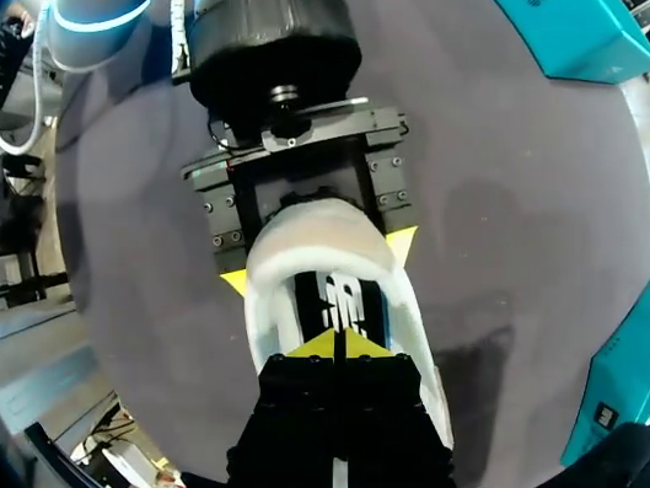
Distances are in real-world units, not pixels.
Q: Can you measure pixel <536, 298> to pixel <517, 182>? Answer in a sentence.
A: The distance from pixel <536, 298> to pixel <517, 182> is 11.9 centimetres.
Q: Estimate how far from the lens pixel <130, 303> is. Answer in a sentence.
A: From the lens, pixel <130, 303> is about 20.2 centimetres away.
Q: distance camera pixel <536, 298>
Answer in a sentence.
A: The estimated depth of pixel <536, 298> from the camera is 19.4 centimetres.
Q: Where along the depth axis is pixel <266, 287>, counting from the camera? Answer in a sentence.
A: Pixel <266, 287> is at a depth of 8.4 centimetres.
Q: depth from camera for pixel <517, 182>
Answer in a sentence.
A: The estimated depth of pixel <517, 182> from the camera is 18.7 centimetres.
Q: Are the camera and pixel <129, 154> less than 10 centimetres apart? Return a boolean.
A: False
